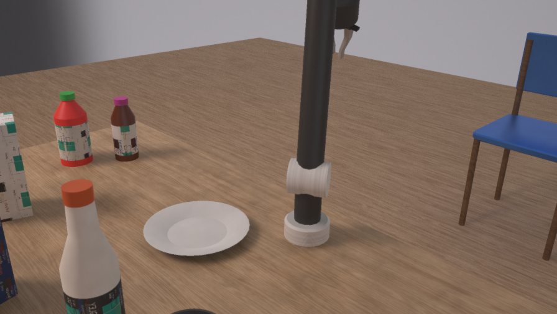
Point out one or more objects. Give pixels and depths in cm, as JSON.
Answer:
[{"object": "plate", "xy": [196, 228], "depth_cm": 86.1}, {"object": "bottle", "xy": [124, 131], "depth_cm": 109.9}]

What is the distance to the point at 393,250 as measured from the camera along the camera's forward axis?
0.816m

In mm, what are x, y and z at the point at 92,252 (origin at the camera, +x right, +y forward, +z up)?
(-191, 511, -97)

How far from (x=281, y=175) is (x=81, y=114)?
181.2 centimetres

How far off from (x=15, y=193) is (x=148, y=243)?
0.274 meters

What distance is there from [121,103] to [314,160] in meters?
0.517

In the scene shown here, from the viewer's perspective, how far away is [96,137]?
1260mm

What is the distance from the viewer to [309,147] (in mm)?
774

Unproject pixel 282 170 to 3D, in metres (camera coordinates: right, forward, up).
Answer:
(0.023, 2.880, -0.077)

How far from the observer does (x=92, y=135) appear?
4.185 feet

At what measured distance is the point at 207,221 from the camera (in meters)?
0.883

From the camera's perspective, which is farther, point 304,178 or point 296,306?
point 304,178

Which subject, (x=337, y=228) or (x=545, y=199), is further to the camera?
(x=545, y=199)

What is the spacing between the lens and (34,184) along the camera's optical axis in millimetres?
1013

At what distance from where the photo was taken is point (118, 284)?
543mm

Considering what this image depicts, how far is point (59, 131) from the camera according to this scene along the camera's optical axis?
1.067 meters

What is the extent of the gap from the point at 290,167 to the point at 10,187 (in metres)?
0.488

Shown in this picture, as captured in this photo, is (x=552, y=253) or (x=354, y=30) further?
(x=552, y=253)
